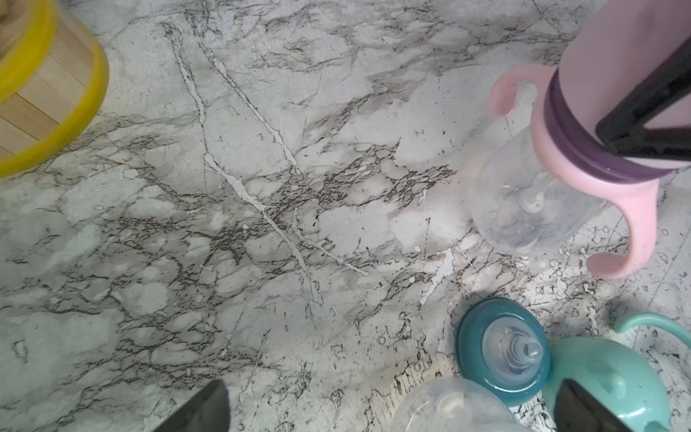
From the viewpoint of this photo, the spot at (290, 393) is 22.4 cm away.
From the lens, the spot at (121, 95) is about 30.3 cm away.
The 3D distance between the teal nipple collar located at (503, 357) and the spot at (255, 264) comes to 18.1 cm.
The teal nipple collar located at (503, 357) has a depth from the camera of 19.6 cm.
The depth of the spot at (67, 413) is 22.9 cm.
